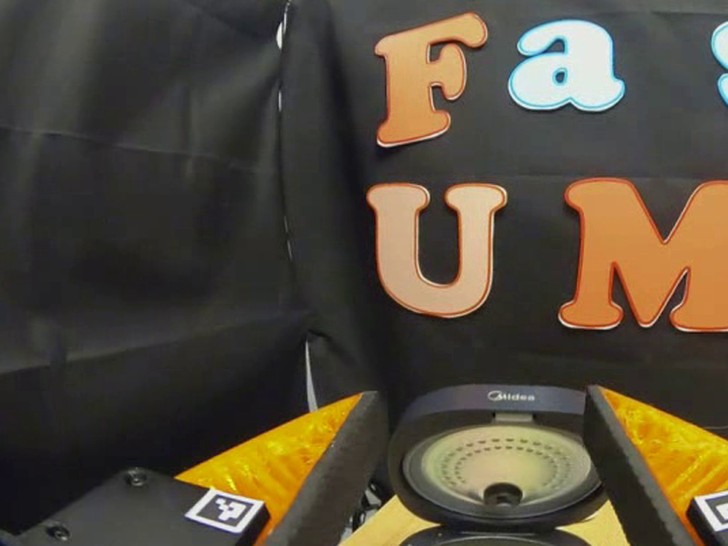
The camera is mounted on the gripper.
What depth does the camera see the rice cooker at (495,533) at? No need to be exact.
It's 0.40 m away.
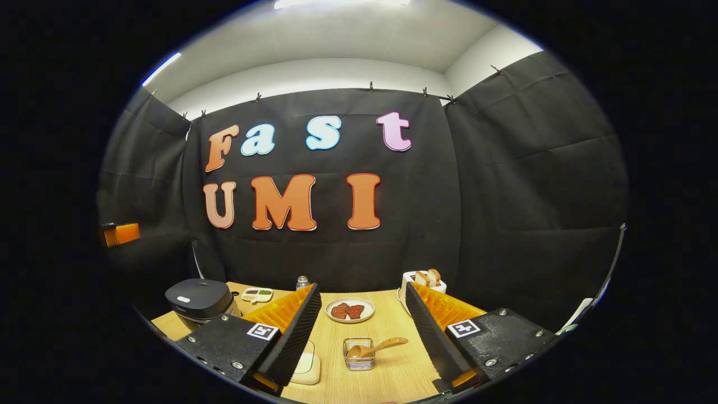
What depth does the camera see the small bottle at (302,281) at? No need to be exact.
It's 0.61 m away.
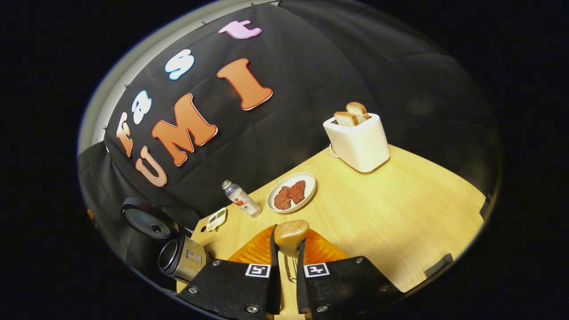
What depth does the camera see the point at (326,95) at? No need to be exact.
It's 0.62 m away.
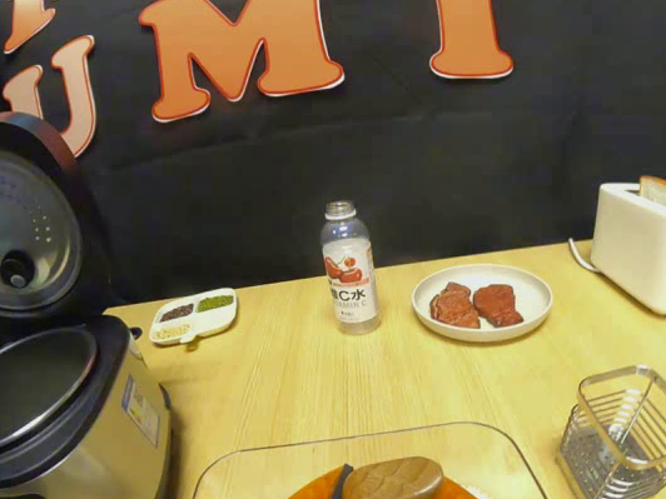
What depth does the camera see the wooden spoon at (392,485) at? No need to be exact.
It's 0.10 m away.
